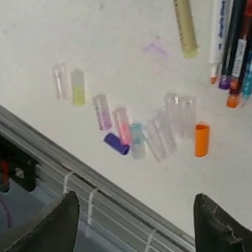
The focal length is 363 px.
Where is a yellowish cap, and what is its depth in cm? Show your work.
Position in the image: (77, 87)
Edges: (77, 69), (79, 105)
Size in pixels = sqrt((79 - 77)**2 + (105 - 69)**2) = 36 px
True size ~ 4.1 cm
Distance from the camera = focal length * true size / size in pixels = 363 * 4.1 / 36 = 41.3 cm
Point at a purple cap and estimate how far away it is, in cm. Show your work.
Position in the image: (116, 144)
Edges: (106, 135), (127, 152)
Size in pixels = sqrt((127 - 106)**2 + (152 - 135)**2) = 27 px
True size ~ 3.2 cm
Distance from the camera = focal length * true size / size in pixels = 363 * 3.2 / 27 = 43.0 cm
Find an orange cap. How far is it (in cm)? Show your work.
Position in the image: (201, 139)
Edges: (202, 123), (202, 156)
Size in pixels = 156 - 123 = 33 px
True size ~ 3.2 cm
Distance from the camera = focal length * true size / size in pixels = 363 * 3.2 / 33 = 35.2 cm
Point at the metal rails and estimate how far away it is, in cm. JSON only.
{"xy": [85, 197], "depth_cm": 51.8}
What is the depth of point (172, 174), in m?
0.394
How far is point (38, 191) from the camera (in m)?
0.588
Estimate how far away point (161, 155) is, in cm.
39.0
